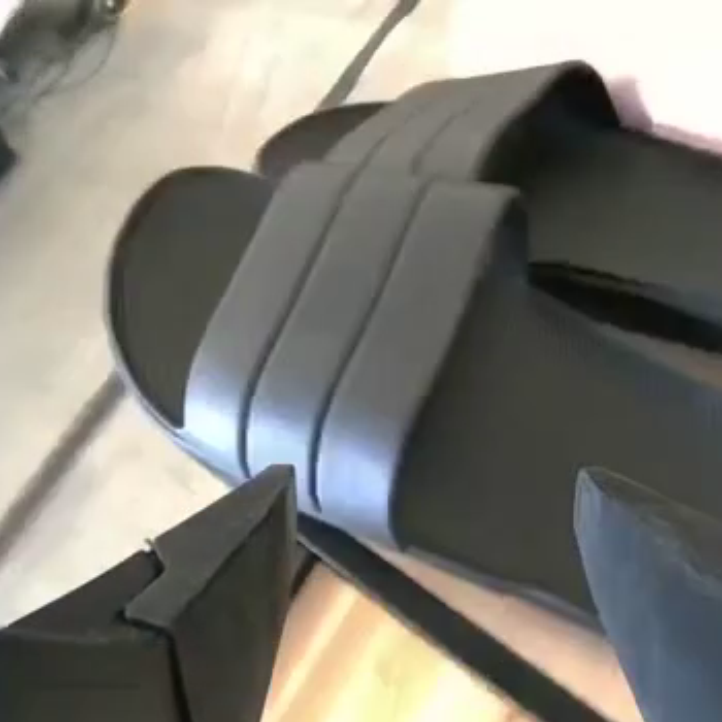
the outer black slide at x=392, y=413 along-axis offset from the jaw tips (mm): 85
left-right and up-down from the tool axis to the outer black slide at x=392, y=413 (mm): 6 to the left and 22 down
